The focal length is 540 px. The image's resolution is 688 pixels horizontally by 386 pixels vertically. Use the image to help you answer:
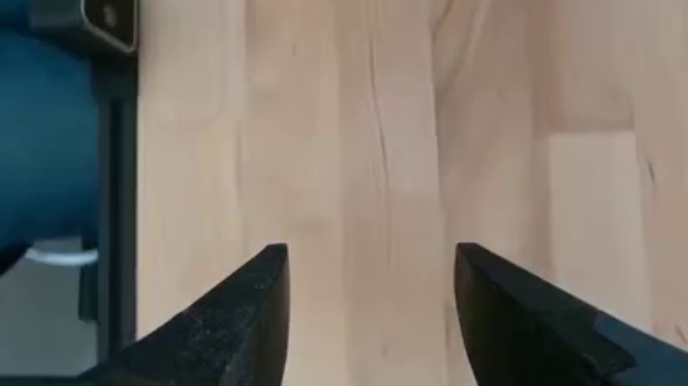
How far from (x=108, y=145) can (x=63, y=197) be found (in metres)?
0.189

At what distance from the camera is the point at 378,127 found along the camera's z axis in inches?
10.14

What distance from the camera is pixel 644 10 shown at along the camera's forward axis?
25.5 cm

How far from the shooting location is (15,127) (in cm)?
38.5

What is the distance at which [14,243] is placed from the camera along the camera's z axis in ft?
1.475

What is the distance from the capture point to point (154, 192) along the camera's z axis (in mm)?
260

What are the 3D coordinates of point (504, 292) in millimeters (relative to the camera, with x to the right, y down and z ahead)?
(25, 15, 84)

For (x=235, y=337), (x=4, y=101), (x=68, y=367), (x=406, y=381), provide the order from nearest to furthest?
(x=235, y=337) < (x=406, y=381) < (x=4, y=101) < (x=68, y=367)

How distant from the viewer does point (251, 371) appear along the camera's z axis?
0.073m

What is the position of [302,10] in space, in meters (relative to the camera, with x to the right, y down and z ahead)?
(-0.021, -0.091, 0.263)

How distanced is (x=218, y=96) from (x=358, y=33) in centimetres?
7.6

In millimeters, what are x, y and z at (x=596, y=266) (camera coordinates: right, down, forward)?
(115, 33, 249)

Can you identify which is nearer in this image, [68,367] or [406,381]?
[406,381]

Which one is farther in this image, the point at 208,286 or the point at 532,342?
the point at 208,286

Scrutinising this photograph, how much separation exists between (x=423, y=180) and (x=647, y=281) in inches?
4.36

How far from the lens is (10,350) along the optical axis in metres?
1.005

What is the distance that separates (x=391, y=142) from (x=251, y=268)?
173mm

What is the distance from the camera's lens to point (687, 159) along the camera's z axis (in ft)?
0.821

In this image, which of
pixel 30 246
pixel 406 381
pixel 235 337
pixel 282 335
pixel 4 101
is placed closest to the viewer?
pixel 235 337

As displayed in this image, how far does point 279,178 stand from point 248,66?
0.058 metres

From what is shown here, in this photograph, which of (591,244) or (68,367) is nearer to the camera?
(591,244)

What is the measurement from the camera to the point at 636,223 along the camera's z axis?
249mm

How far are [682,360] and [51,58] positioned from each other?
1.472 ft
